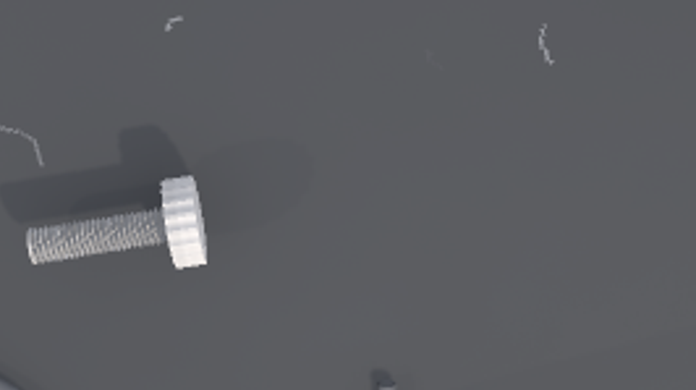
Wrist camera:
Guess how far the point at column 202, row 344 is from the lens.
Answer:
0.263 m.
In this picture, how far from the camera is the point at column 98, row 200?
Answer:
0.250 m.
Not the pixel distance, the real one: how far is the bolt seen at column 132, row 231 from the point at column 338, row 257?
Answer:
0.048 m.
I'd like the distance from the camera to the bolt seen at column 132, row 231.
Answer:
0.240 m.
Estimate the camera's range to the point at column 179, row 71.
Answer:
0.243 m.
